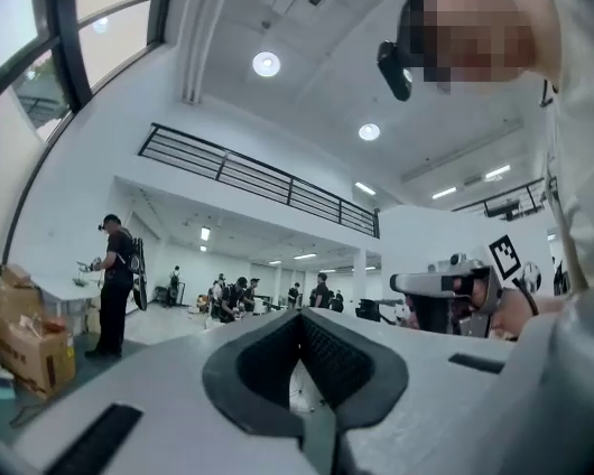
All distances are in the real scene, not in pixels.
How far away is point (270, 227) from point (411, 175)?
21.654 feet

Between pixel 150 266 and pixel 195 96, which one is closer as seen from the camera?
pixel 195 96

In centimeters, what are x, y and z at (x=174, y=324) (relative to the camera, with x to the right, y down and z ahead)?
(-358.5, 261.8, 407.5)

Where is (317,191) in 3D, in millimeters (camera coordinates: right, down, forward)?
(541, -1207, 4265)

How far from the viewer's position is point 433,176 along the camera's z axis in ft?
19.657

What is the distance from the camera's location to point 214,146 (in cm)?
297.3

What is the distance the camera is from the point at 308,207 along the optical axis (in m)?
4.015

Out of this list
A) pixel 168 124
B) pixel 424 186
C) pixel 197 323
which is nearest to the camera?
pixel 168 124

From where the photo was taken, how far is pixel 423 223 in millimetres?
3939

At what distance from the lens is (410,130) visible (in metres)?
4.206

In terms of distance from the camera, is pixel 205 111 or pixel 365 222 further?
pixel 365 222

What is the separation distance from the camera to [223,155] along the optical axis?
3.119 metres

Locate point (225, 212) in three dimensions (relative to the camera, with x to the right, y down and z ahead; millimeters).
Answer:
(-1281, -446, 2881)

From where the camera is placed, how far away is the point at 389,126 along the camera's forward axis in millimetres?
4279

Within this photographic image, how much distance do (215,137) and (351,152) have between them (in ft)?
14.186

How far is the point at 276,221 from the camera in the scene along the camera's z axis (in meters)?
3.243

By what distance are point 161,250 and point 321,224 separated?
6.798 metres

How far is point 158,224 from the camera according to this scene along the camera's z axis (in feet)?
16.041

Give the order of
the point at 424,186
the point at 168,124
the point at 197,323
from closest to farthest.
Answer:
the point at 168,124 < the point at 197,323 < the point at 424,186

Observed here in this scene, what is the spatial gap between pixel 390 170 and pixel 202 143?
6779 millimetres

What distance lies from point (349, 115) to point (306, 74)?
1.752 m

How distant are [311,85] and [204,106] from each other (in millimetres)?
2792

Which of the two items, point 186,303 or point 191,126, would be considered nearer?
point 191,126
